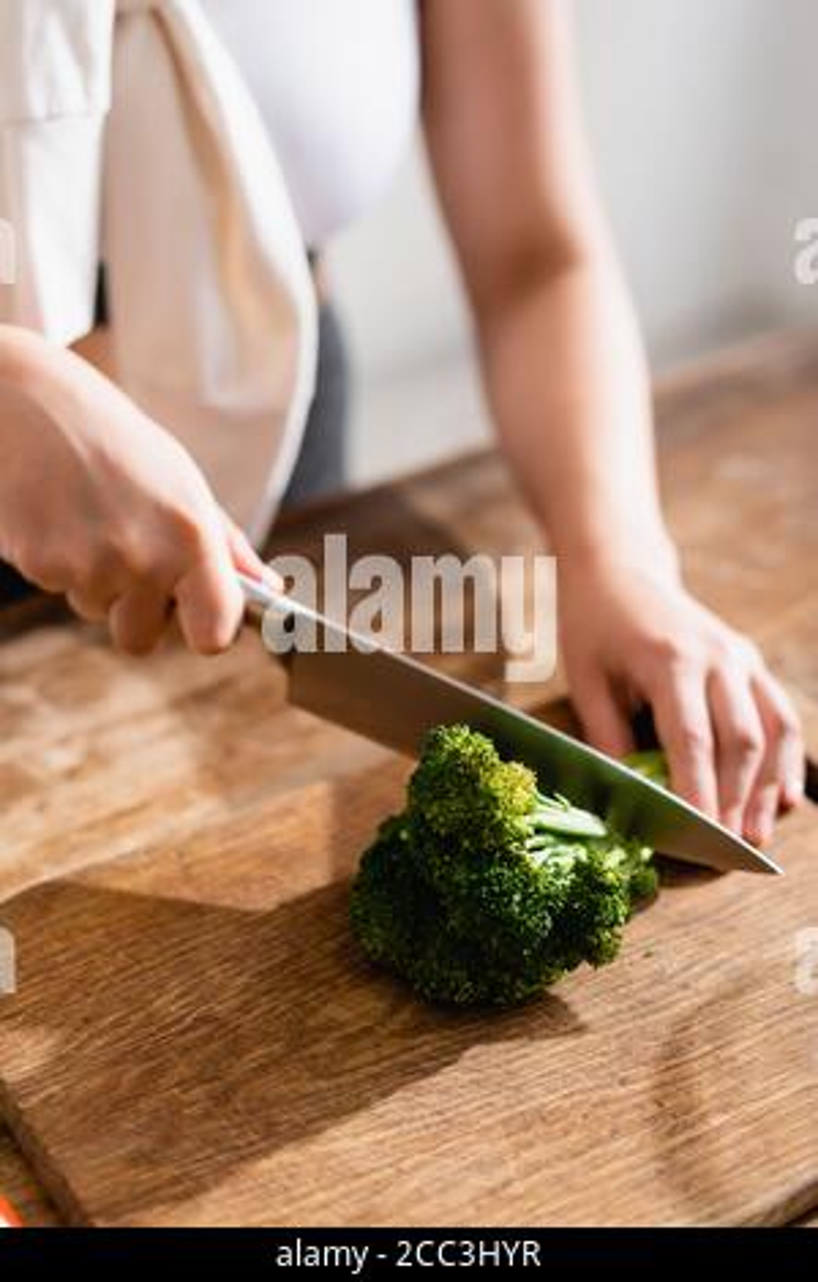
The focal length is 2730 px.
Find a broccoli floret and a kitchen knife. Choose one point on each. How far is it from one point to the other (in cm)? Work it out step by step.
Broccoli floret: at (492, 879), depth ≈ 95.7 cm
Kitchen knife: at (437, 696), depth ≈ 104.1 cm
Offset in the image plane ≈ 6.5 cm
Depth offset = 104.1 − 95.7 = 8.4 cm
Distance = √(offset in the image plane² + depth offset²) = √(6.5² + 8.4²) = 10.6 cm
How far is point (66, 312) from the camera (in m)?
1.092
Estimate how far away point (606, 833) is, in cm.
101.4
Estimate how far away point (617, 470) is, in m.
1.177
